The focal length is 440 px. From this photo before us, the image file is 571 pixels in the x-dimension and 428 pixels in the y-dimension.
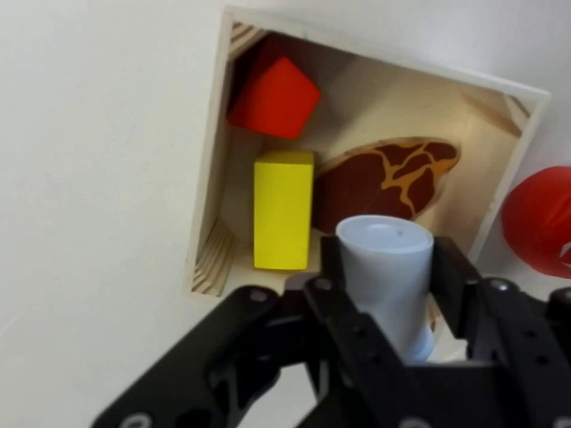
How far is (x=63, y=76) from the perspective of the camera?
0.235 meters

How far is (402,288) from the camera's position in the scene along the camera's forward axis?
6.04 inches

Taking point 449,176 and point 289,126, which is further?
point 449,176

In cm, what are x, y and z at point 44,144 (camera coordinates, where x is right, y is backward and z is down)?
(-13.5, -25.1, -3.9)

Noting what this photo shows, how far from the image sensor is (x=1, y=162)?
25.7 cm

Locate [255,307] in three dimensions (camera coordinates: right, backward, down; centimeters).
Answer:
(-0.8, -11.4, 2.4)

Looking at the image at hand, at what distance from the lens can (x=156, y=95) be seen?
0.238 m

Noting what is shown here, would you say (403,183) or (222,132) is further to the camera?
(403,183)

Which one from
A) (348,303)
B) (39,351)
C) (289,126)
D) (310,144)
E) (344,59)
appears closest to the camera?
(348,303)

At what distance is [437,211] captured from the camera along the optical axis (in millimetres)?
246

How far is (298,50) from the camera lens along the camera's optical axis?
0.222m

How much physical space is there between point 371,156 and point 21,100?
191 millimetres

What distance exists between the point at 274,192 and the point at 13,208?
6.47 inches

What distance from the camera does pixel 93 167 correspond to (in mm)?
256

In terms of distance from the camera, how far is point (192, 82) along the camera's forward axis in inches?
9.22

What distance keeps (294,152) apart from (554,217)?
0.135 metres

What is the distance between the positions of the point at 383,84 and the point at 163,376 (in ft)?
0.612

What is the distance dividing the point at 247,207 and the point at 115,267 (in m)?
0.097

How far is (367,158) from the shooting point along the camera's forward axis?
234mm

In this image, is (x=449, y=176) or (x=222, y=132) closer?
(x=222, y=132)

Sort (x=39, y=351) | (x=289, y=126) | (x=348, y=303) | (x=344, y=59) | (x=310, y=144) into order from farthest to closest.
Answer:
(x=39, y=351), (x=310, y=144), (x=344, y=59), (x=289, y=126), (x=348, y=303)

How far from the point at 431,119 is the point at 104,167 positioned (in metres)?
0.185

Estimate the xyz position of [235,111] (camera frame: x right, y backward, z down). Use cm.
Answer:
(-2.3, -19.9, -4.6)
